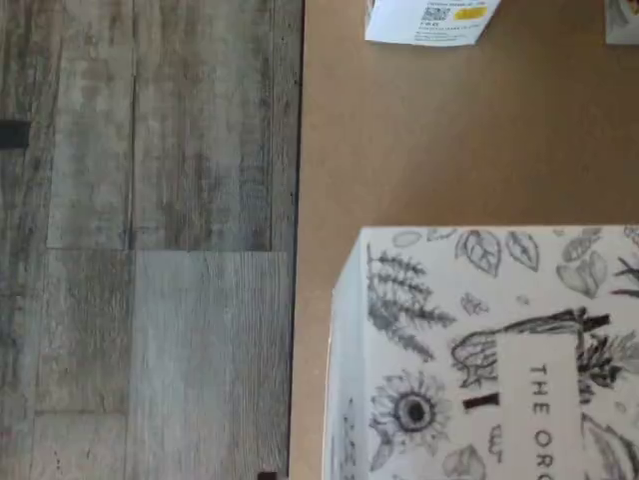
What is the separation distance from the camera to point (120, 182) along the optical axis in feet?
1.229

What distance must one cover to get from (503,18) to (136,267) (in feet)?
0.828

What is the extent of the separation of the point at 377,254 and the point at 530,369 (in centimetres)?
3.6

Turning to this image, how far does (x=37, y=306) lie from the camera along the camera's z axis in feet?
1.187

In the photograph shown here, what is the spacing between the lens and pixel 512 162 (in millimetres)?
310

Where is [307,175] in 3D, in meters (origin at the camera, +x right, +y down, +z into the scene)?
(-0.011, -0.038, 0.306)

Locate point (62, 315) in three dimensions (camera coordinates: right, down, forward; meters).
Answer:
(-0.158, 0.038, 0.362)

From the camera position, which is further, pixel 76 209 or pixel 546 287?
pixel 76 209

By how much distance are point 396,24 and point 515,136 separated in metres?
0.083

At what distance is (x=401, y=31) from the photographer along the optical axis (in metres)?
0.300

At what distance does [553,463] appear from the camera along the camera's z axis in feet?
0.358

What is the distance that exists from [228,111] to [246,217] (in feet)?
0.228

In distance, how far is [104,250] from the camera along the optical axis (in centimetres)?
36.8

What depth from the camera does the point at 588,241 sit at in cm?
11.8

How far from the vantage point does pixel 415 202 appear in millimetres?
305

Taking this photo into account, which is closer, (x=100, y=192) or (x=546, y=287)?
(x=546, y=287)

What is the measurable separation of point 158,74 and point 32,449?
23.8 cm

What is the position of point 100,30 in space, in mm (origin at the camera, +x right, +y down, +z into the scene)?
(-145, -141, 387)

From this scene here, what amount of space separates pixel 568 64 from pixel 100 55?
0.280 metres

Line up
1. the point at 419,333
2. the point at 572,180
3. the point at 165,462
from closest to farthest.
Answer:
the point at 419,333 < the point at 572,180 < the point at 165,462

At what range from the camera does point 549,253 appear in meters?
0.117

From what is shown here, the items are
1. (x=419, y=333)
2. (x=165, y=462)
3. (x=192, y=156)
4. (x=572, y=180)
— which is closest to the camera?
(x=419, y=333)

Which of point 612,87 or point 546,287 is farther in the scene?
point 612,87
